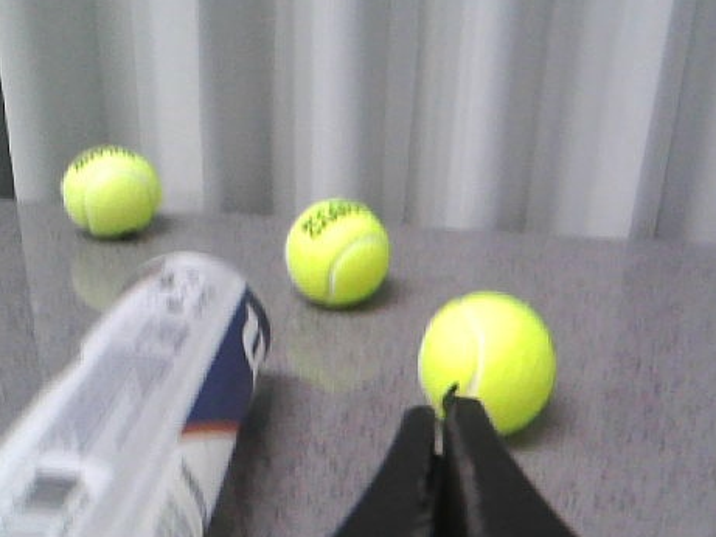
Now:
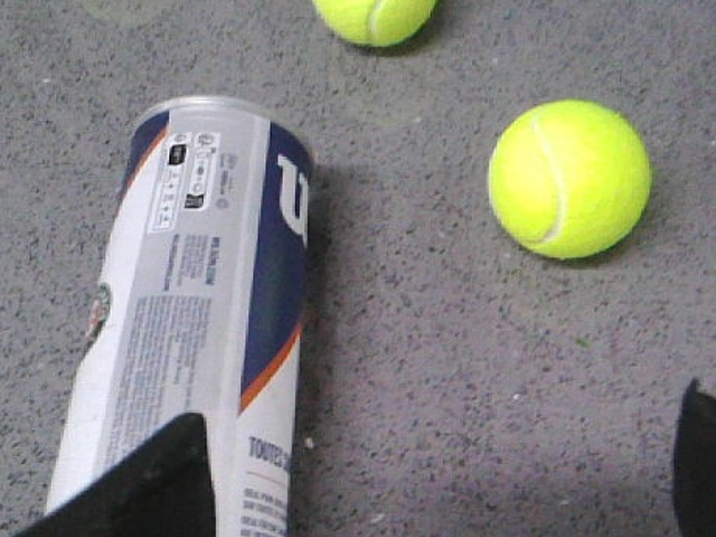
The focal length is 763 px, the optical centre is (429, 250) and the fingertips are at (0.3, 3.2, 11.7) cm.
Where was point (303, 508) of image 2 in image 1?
out of view
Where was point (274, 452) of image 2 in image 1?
[197, 492]
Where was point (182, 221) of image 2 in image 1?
[161, 314]
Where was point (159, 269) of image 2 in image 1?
[134, 338]
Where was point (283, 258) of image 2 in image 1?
[235, 372]
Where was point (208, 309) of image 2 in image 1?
[170, 368]
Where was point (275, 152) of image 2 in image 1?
[246, 301]
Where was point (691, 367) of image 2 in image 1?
[599, 529]
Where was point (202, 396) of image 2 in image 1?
[150, 417]
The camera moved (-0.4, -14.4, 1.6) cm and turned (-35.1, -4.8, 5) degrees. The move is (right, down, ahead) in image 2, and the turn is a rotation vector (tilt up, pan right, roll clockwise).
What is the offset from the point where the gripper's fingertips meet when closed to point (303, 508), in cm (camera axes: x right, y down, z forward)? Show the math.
In image 1: out of view, so can't triangulate
Estimated depth ≈ 28.6 cm
Right of the camera = (x - centre x) × depth / focal length = (303 - 429) × 28.6 / 763 = -4.7 cm
Down from the camera = (y - centre y) × depth / focal length = (508 - 250) × 28.6 / 763 = 9.7 cm
Offset = (right, down, depth) - fingertips = (-4.7, 9.7, 28.6) - (0.3, 3.2, 11.7) = (-5.0, 6.5, 16.9) cm
Would closing now pinch that exact spot? no
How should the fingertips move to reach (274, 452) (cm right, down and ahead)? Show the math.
In image 1: (197, 492)
Lens distortion: small
With the camera's turn undone = (197, 492) rotated by (35.1, 4.8, -5) degrees = (269, 26)
Parallax in y = 26 - 452 = -426 px
Pixels from centre = 26 - 250 = -224 px
Depth = (focal length × move down - pixels from centre × move ahead) / parallax = (763 × (-14.4) - (-224) × 1.6) / (-426) = (-10987.2 - (-358.4)) / (-426) = -10628.8 / (-426) = 25.0 cm
Right of the camera = (x - centre x) × depth / focal length = (274 - 429) × 25.0 / 763 = -5.1 cm
Down from the camera = (y - centre y) × depth / focal length = (452 - 250) × 25.0 / 763 = 6.6 cm
Offset = (right, down, depth) - fingertips = (-5.1, 6.6, 25.0) - (0.3, 3.2, 11.7) = (-5.4, 3.4, 13.3) cm
Would closing now pinch that exact spot? no
